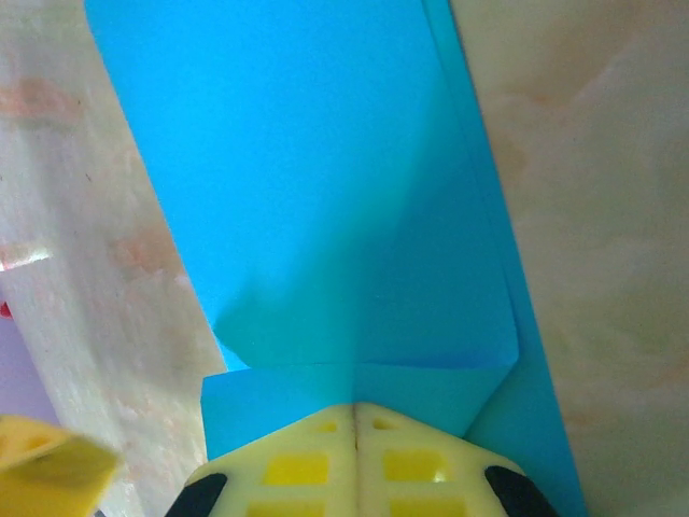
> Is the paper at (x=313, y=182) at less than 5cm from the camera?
Nope.
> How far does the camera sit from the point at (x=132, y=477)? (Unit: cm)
30.6cm.
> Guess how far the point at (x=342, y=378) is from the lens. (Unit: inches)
3.7in.
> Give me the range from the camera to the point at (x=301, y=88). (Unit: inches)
3.0in.
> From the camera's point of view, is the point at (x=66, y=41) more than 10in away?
Nope.
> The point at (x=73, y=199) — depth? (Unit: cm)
19.2cm.
